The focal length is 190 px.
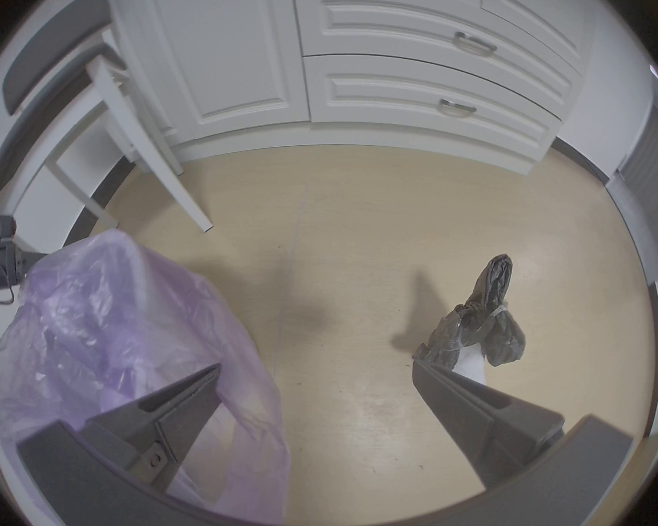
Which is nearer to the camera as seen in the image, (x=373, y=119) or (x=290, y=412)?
(x=290, y=412)

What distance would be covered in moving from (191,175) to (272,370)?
66.1 centimetres

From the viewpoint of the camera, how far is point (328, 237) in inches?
15.18

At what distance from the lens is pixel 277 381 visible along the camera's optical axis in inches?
10.49

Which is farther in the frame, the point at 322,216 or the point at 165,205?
the point at 165,205

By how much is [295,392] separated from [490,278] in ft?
0.997

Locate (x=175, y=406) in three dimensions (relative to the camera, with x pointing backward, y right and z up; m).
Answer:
(-0.042, -0.050, -0.047)

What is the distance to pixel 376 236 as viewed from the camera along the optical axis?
15.09 inches

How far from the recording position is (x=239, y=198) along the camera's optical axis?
0.456 meters

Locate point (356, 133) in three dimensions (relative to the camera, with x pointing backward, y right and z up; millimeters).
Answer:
(-508, 83, 382)

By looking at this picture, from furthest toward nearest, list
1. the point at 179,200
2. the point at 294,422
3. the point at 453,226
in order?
the point at 453,226 → the point at 179,200 → the point at 294,422

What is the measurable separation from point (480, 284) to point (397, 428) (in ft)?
0.781

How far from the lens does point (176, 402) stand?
0.142ft

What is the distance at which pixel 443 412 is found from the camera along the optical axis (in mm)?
60

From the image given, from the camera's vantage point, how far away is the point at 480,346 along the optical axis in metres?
0.196

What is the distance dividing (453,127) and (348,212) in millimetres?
414

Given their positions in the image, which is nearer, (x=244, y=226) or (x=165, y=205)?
(x=244, y=226)

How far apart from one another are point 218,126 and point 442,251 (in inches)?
27.70

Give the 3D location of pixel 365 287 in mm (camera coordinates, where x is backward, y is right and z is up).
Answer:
(-334, 65, -42)

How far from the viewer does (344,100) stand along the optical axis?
412 millimetres

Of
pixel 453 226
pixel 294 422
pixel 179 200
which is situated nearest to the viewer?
pixel 294 422

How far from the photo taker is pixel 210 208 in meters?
0.448

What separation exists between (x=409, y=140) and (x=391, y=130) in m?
0.068
